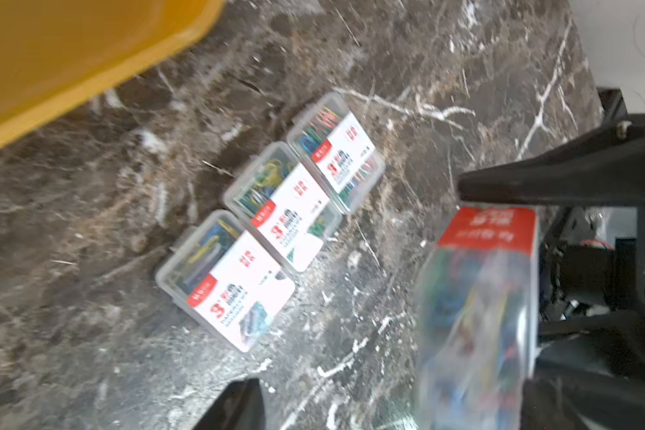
> Along the approach direction, how far is the storage box @ column 6, row 37 past the fingertips in cm? A rough figure will do.
14cm
> In its own camera frame, must the tool tip rise or drop to point straight at the storage box @ column 6, row 37?
Up
> How far should you strafe to line up with the storage box @ column 6, row 37 in cm? A rough figure will do.
18cm left
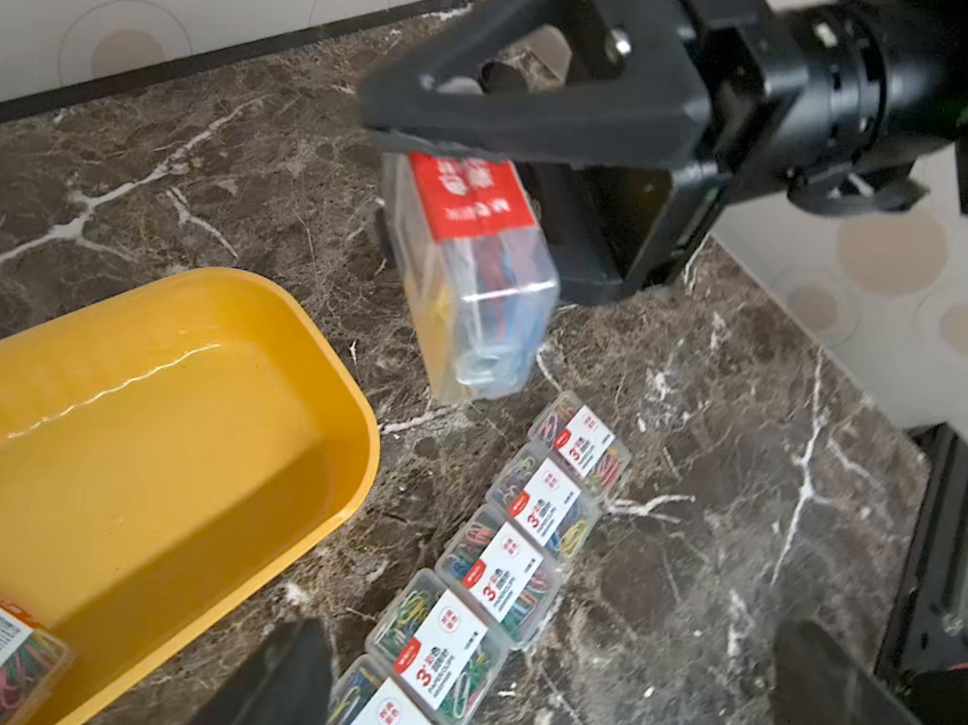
> Along the approach direction, how far is the storage box @ column 107, row 439 past the fingertips in cm? A rough figure will do.
21cm
> In its own camera frame, must the tool tip rise or drop to point straight at the held clip box @ column 475, row 287?
Up
> How far should you strafe to line up with the storage box @ column 107, row 439 in cm? A rough figure will do.
25cm left
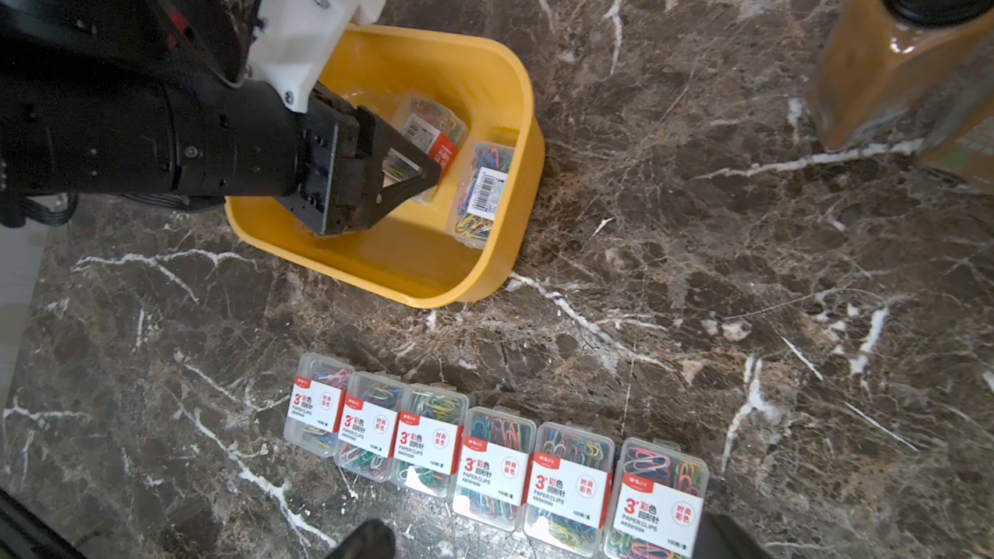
> Along the approach direction, how far is the brown jar @ column 896, row 83 past the fingertips in cm? A rough figure will do.
14cm
> In its own camera frame, must the tool tip rise or drop to point straight at the brown jar @ column 896, row 83?
Up
> How far should you strafe to line up with the brown jar @ column 896, row 83 in cm? A rough figure will do.
16cm right
